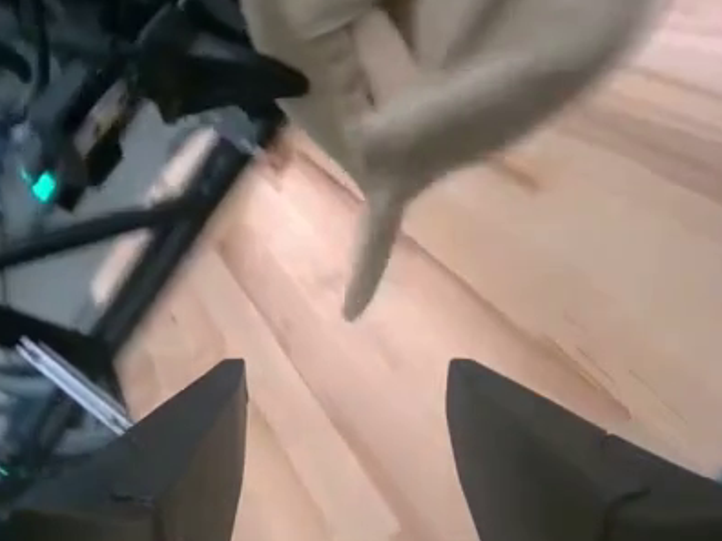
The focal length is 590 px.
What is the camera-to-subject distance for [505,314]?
37.7 centimetres

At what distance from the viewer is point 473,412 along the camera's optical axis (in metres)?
0.096

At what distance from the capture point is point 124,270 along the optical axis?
0.720 m

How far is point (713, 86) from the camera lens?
0.350 metres

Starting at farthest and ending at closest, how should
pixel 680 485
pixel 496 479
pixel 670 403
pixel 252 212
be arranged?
pixel 252 212 > pixel 670 403 > pixel 496 479 > pixel 680 485

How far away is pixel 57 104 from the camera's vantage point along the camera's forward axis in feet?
0.812

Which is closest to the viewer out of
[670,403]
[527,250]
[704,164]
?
[670,403]

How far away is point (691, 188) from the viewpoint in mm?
336

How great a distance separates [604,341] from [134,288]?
53.8 centimetres

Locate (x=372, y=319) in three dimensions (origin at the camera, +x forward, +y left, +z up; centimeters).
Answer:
(44.5, -0.7, -3.7)

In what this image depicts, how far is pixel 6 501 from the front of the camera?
27.40 inches

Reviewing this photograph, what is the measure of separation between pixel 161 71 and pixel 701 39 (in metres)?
0.307

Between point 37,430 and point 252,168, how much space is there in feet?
1.438

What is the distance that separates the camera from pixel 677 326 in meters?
0.313

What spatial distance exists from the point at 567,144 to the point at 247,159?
36.7 centimetres

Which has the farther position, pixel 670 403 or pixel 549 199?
pixel 549 199

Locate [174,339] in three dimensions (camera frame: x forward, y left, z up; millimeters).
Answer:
(616, 202, -75)

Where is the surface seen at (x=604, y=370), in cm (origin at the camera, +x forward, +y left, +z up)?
(32.6, -12.7, -5.3)

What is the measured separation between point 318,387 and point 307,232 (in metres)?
0.152

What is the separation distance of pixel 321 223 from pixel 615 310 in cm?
26.8

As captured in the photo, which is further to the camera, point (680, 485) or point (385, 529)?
point (385, 529)

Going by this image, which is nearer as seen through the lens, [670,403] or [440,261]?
[670,403]

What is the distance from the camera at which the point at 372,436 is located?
40.3cm
